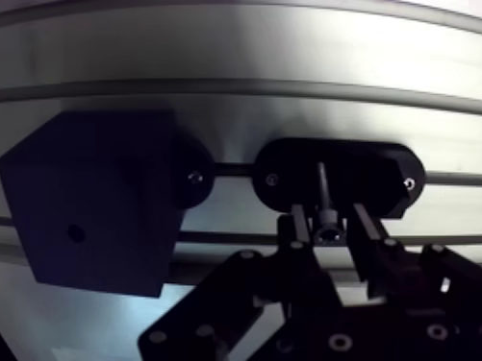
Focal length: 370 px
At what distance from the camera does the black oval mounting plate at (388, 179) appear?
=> 19.5 cm
